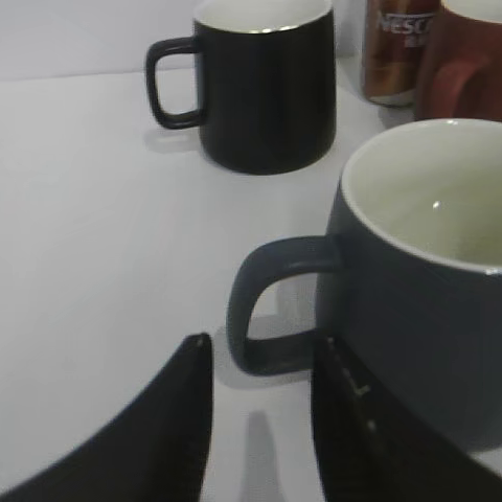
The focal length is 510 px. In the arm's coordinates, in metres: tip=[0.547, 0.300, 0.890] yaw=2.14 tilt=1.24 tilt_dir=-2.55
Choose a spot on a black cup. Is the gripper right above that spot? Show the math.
Black cup: pixel (448, 260)
Going straight down, the gripper lands at: (265, 499)
Gap right in the image: about 0.049 m
Gap up in the image: about 0.025 m
Image right, in the arm's axes = (cos(yaw), sin(yaw)) = (cos(2.14), sin(2.14)) = (-0.539, 0.842)
Image up, in the arm's axes = (-sin(yaw), cos(yaw)) = (-0.842, -0.539)
Move = gap right * image right + gap up * image up = 0.049 * (-0.539, 0.842) + 0.025 * (-0.842, -0.539) = (-0.047, 0.028) m
Target = tip + move = (0.547, 0.300) + (-0.047, 0.028) = (0.500, 0.328) m
Distance to move = sqrt((-0.047)^2 + 0.028^2) = 0.055 m
Lined up (within 0.02 m)? 0.055 >= 0.02, so no
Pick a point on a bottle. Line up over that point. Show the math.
Bottle: pixel (398, 25)
Going straight down, the gripper lands at: (265, 499)
Gap right in the image: about 0.093 m
Gap up in the image: about 0.277 m
Image right, in the arm's axes = (cos(yaw), sin(yaw)) = (cos(2.14), sin(2.14)) = (-0.539, 0.842)
Image up, in the arm's axes = (-sin(yaw), cos(yaw)) = (-0.842, -0.539)
Move = gap right * image right + gap up * image up = 0.093 * (-0.539, 0.842) + 0.277 * (-0.842, -0.539) = (-0.283, -0.071) m
Target = tip + move = (0.547, 0.300) + (-0.283, -0.071) = (0.264, 0.229) m
Distance to move = sqrt((-0.283)^2 + (-0.071)^2) = 0.292 m
Lined up before moving (within 0.02 m)? 0.292 >= 0.02, so no
